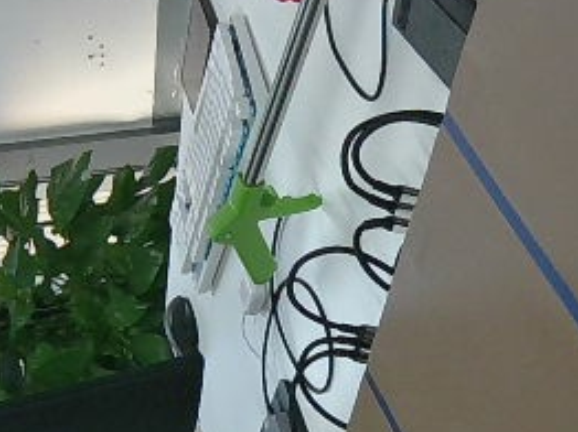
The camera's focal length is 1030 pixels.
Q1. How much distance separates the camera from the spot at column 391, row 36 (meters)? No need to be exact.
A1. 0.81 metres

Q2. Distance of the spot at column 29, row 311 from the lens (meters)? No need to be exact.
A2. 2.96 metres

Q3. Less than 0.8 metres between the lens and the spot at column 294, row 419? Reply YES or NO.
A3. NO

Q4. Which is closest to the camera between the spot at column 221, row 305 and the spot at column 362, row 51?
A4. The spot at column 362, row 51

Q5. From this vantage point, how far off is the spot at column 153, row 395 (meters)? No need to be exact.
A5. 0.97 metres

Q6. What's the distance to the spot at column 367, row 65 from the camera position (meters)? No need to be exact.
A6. 0.86 metres

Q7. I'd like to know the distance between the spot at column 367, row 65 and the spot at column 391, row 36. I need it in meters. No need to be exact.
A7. 0.05 metres

